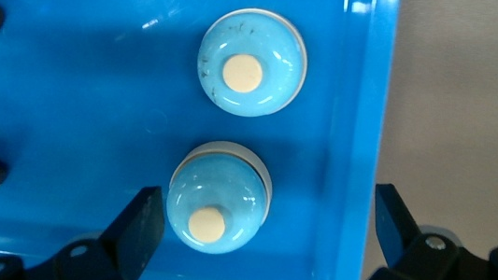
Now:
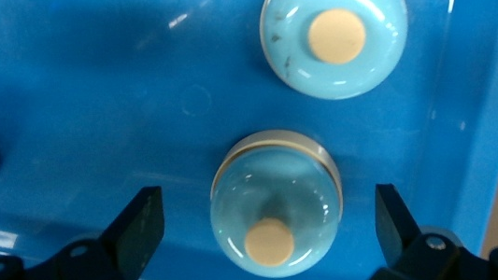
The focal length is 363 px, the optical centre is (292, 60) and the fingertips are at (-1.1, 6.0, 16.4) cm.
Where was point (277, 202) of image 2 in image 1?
[213, 195]
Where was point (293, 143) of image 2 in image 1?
[227, 150]
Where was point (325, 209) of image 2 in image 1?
[251, 198]
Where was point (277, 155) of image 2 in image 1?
[214, 160]
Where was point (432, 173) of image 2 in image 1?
[333, 165]
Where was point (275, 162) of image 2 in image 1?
[212, 165]
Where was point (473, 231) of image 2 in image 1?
[358, 208]
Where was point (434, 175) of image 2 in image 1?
[334, 167]
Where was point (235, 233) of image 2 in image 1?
[183, 220]
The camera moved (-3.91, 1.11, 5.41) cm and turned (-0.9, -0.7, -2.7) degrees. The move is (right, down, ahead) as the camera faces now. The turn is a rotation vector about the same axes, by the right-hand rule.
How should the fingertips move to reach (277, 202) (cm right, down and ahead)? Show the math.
Same point in image 1: (213, 195)
Lens distortion: small
Corrected for the turn = (213, 195) rotated by (0.9, 0.7, 2.7) degrees = (212, 184)
Disparity in x = 212 − 277 = -65 px
Pixels from centre = 212 − 292 = -80 px
Depth = (focal length × move right − pixels from centre × move ahead) ÷ disparity = (363 × (-3.91) − (-80) × 5.41) ÷ (-65) = (-1419.33 − (-432.8)) ÷ (-65) = -986.53 ÷ (-65) = 15.2 cm
Right of the camera = (x − centre x) × depth ÷ focal length = (277 − 292) × 15.2 ÷ 363 = -0.6 cm
Down from the camera = (y − centre y) × depth ÷ focal length = (202 − 60) × 15.2 ÷ 363 = 5.9 cm
Offset = (right, down, depth) − fingertips = (-0.6, 5.9, 15.2) − (-1.1, 6.0, 16.4) = (0.5, -0.1, -1.2) cm
Between the fingers? yes
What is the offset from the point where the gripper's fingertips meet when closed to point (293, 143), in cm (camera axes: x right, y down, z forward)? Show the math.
Same point in image 1: (227, 150)
Lens distortion: small
Corrected for the turn = (227, 150) rotated by (0.9, 0.7, 2.7) degrees = (228, 141)
Disparity in x = 228 − 293 = -65 px
Pixels from centre = 228 − 292 = -64 px
Depth = (focal length × move right − pixels from centre × move ahead) ÷ disparity = (363 × (-3.91) − (-64) × 5.41) ÷ (-65) = (-1419.33 − (-346.24)) ÷ (-65) = -1073.09 ÷ (-65) = 16.5 cm
Right of the camera = (x − centre x) × depth ÷ focal length = (293 − 292) × 16.5 ÷ 363 = 0.0 cm
Down from the camera = (y − centre y) × depth ÷ focal length = (143 − 60) × 16.5 ÷ 363 = 3.8 cm
Offset = (right, down, depth) − fingertips = (0.0, 3.8, 16.5) − (-1.1, 6.0, 16.4) = (1.1, -2.2, 0.1) cm
Between the fingers? no
